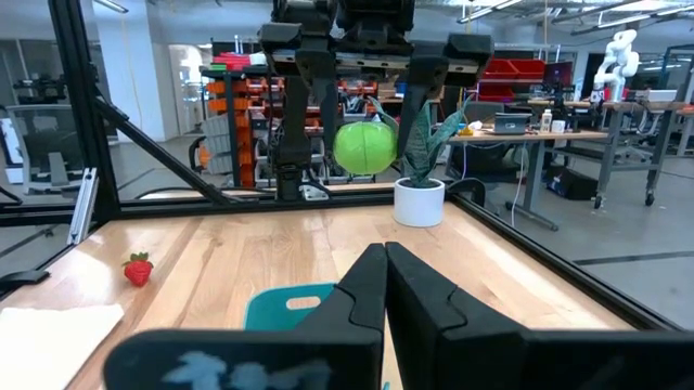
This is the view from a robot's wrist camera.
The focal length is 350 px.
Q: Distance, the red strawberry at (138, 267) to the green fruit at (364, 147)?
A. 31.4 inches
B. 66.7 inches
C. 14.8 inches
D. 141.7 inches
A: C
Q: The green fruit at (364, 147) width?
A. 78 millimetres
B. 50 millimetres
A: B
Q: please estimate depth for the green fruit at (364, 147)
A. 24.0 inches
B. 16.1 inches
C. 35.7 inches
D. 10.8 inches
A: D
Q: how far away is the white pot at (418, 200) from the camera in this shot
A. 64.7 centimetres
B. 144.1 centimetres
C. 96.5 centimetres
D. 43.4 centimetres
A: A
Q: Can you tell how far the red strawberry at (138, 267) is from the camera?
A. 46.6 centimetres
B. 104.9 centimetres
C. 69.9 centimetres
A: A
